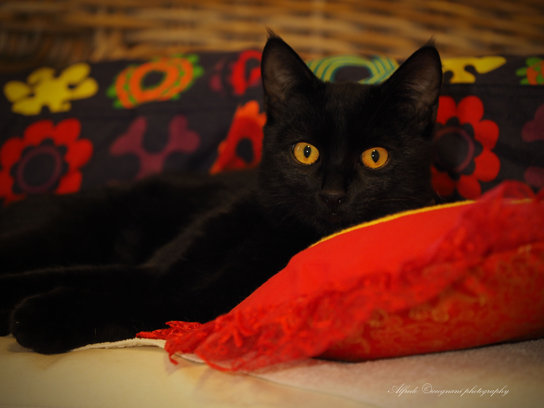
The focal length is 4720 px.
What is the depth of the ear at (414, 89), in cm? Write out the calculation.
Endpoints: (434, 46), (385, 100)
Real size ≈ 4.1 cm
Size in the image = √((434 − 385)² + (100 − 46)²) = 73 px
Depth = focal length × real size ÷ size in the image = 4720 × 4.1 ÷ 73 = 265.1 cm
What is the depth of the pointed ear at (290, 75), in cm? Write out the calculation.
Endpoints: (272, 32), (272, 119)
Real size ≈ 5.0 cm
Size in the image = 119 − 32 = 87 px
Depth = focal length × real size ÷ size in the image = 4720 × 5.0 ÷ 87 = 271.3 cm
